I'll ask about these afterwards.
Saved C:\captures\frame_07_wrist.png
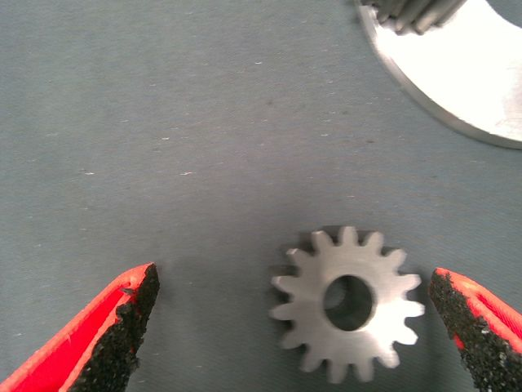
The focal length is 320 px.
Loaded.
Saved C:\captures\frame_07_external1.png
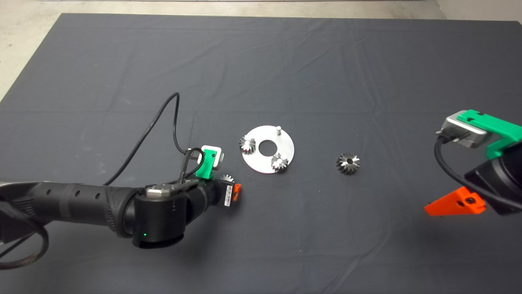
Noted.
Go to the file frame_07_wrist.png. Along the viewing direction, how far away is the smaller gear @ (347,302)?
4.2 inches

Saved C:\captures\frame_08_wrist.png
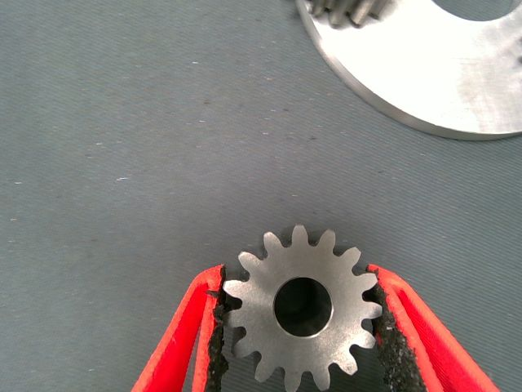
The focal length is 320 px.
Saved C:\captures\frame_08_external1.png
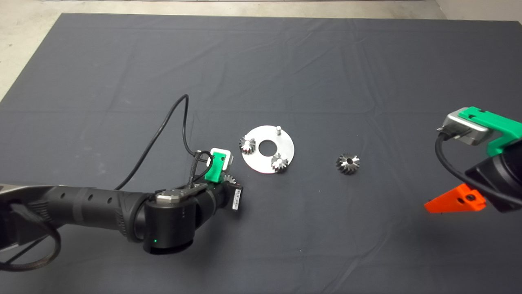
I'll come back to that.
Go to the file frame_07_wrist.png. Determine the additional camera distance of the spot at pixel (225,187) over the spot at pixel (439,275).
0.8 inches

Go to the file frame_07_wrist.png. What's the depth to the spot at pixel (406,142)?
4.7 inches

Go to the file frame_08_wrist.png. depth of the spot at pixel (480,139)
4.7 inches

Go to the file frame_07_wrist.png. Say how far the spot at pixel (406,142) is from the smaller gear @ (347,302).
2.5 inches

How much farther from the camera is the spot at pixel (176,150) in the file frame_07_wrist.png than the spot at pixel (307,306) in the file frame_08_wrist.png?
0.9 inches

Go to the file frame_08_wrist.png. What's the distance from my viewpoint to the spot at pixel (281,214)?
4.4 inches

